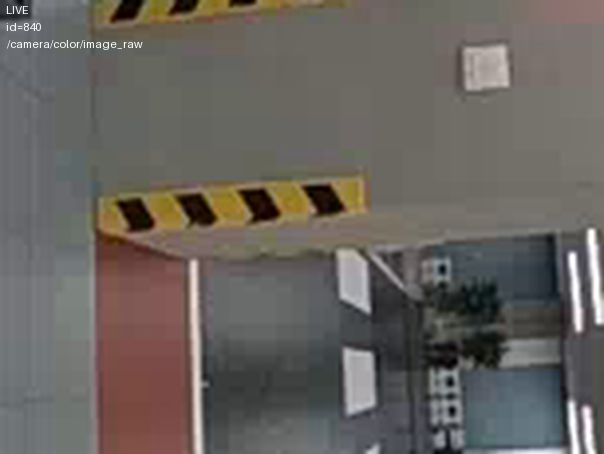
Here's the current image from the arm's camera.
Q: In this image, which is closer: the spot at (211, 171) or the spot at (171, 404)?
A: the spot at (211, 171)
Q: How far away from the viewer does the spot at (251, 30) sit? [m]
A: approx. 2.55m
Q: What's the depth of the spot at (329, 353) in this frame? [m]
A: approx. 6.41m
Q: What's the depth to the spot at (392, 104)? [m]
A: approx. 2.42m
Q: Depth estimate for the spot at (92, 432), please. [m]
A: approx. 2.43m
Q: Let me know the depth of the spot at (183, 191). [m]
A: approx. 2.51m
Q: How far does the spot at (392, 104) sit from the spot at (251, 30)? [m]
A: approx. 0.49m
